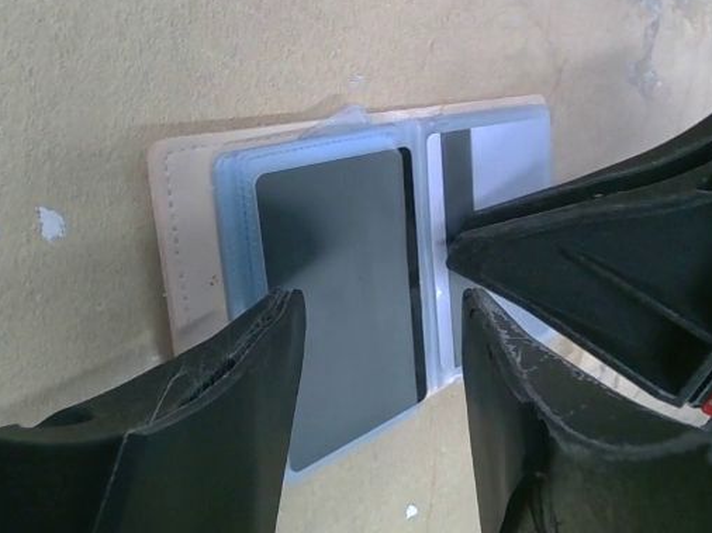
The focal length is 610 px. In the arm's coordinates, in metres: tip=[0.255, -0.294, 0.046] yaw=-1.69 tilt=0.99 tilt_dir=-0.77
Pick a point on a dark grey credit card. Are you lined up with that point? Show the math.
Dark grey credit card: at (342, 266)
Going straight down, the gripper lands at: (314, 282)
Offset right in the image ~ 0.010 m
Offset up in the image ~ 0.003 m
Image right, in the arm's axes = (cos(yaw), sin(yaw)) = (cos(-1.69), sin(-1.69)) = (-0.119, -0.993)
Image up, in the arm's axes = (-sin(yaw), cos(yaw)) = (0.993, -0.119)
Move = offset right * image right + offset up * image up = 0.010 * (-0.119, -0.993) + 0.003 * (0.993, -0.119) = (0.002, -0.010) m
New position = tip + move = (0.255, -0.294) + (0.002, -0.010) = (0.257, -0.304) m
Distance to move = sqrt(0.002**2 + (-0.010)**2) = 0.010 m
Lined up (within 0.02 m)? 0.010 < 0.02, so yes
